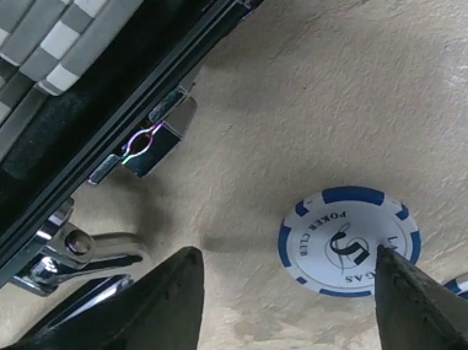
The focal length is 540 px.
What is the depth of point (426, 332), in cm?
9.0
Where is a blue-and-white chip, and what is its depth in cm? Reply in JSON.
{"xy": [349, 220], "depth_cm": 14.6}
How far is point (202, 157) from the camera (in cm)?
13.8
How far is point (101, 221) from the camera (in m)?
0.153
